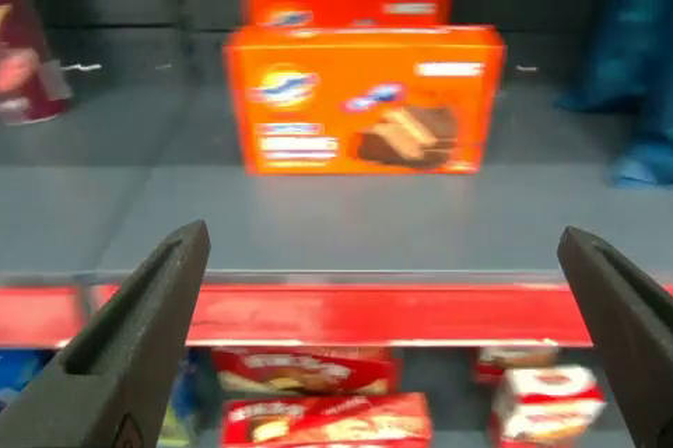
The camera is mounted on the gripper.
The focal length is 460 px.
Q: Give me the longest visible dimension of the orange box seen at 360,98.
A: ~18.1 centimeters
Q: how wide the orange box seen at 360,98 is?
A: ~10.2 centimeters
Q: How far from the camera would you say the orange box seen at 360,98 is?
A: ~32.1 centimeters
